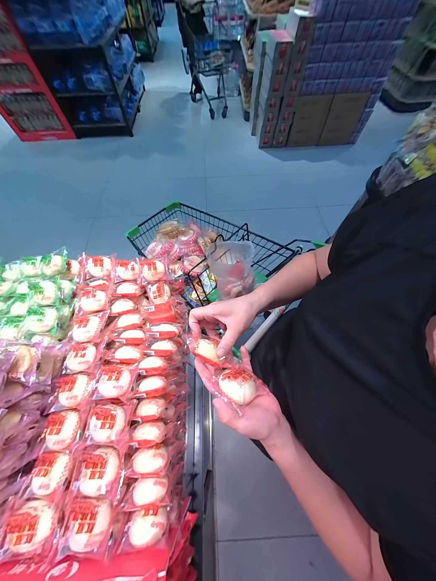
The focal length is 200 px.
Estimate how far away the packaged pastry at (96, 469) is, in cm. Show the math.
Opposite edges: (73, 472), (123, 472)
True size ≈ 8.4 cm
Apparent size = 123 - 73 = 50 px
Depth = focal length · true size / apparent size = 200 · 8.4 / 50 = 33.6 cm
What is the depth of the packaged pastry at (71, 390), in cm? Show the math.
Opposite edges: (47, 412), (93, 375)
True size ≈ 11.3 cm
Apparent size = √((93 - 47)² + (412 - 375)²) = 59 px
Depth = focal length · true size / apparent size = 200 · 11.3 / 59 = 38.3 cm
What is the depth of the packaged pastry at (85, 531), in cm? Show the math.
Opposite edges: (85, 497), (85, 557)
True size ≈ 9.0 cm
Apparent size = 557 - 497 = 60 px
Depth = focal length · true size / apparent size = 200 · 9.0 / 60 = 30.0 cm
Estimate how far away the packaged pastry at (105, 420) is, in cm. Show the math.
Opposite edges: (84, 445), (135, 400)
True size ≈ 12.4 cm
Apparent size = √((135 - 84)² + (445 - 400)²) = 68 px
Depth = focal length · true size / apparent size = 200 · 12.4 / 68 = 36.5 cm
